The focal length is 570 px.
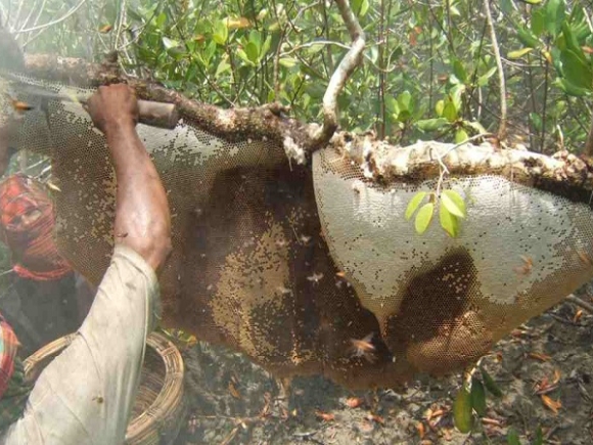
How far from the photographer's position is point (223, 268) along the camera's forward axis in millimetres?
1530

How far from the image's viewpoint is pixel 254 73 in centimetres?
204

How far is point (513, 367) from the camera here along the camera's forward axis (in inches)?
101

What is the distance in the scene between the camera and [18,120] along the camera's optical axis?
1380 millimetres

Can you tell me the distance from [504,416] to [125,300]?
1.86 meters

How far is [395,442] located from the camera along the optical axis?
8.04 feet

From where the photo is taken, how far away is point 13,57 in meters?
1.29

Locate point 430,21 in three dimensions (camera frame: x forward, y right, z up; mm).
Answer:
(2367, 552, 825)

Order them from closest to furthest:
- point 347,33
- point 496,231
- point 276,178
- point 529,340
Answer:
point 496,231
point 276,178
point 347,33
point 529,340

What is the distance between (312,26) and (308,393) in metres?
1.65

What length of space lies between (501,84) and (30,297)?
2355 mm

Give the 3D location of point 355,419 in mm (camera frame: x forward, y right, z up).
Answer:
(2575, 263, -887)

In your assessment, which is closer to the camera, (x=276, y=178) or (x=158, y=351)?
(x=276, y=178)

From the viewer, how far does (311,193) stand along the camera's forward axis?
4.56ft

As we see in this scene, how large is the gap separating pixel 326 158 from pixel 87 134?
24.2 inches

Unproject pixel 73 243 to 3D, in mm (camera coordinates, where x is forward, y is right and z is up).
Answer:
(1576, -624, -60)

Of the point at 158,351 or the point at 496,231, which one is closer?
the point at 496,231

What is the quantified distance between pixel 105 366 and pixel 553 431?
1915 mm

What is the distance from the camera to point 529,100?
9.41ft

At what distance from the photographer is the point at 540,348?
8.59ft

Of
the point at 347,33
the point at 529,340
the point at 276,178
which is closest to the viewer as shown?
the point at 276,178

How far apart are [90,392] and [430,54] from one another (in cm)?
193
